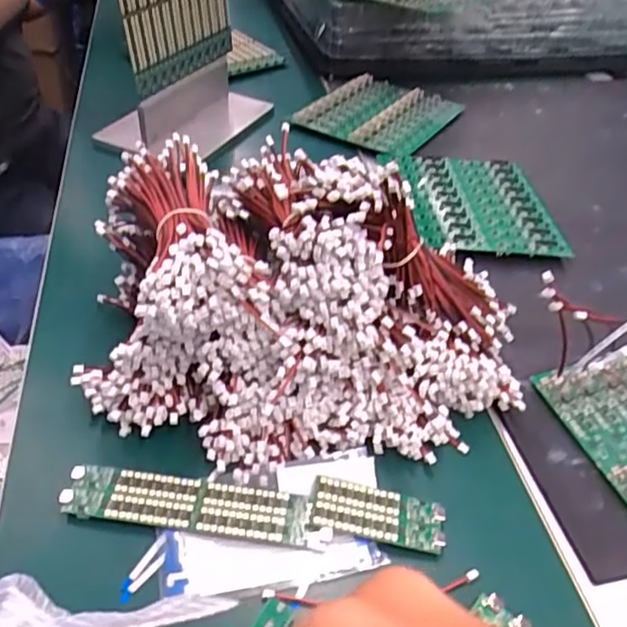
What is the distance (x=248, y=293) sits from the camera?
0.372 meters

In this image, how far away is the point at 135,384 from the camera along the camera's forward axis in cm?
41.0

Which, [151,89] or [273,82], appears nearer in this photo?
[151,89]

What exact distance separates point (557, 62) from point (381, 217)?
2.361ft

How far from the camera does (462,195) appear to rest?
65.1 centimetres

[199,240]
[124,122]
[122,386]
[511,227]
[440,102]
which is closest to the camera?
[199,240]

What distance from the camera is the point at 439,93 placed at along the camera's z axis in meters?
0.848

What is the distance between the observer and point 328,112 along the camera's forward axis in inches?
30.69

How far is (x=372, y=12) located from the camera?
82.0 centimetres

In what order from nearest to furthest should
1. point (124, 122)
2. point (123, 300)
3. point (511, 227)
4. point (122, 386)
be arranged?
point (122, 386) → point (123, 300) → point (511, 227) → point (124, 122)

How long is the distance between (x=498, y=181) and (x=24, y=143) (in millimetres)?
642

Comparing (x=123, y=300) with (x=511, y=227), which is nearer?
(x=123, y=300)

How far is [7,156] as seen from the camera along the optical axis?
85.5 cm

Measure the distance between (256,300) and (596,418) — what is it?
271mm

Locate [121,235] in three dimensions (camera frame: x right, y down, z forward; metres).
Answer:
(-0.147, -0.060, 0.466)

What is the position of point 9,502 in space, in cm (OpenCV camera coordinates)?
(-19.9, 12.4, 39.8)

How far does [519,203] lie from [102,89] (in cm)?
75.5

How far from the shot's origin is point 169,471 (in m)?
0.404

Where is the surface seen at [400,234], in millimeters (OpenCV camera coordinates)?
(62, -55, 430)

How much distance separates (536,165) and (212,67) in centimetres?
43.0

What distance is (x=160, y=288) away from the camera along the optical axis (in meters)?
0.355

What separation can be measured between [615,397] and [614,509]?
0.309 ft

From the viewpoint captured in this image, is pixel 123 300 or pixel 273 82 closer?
pixel 123 300
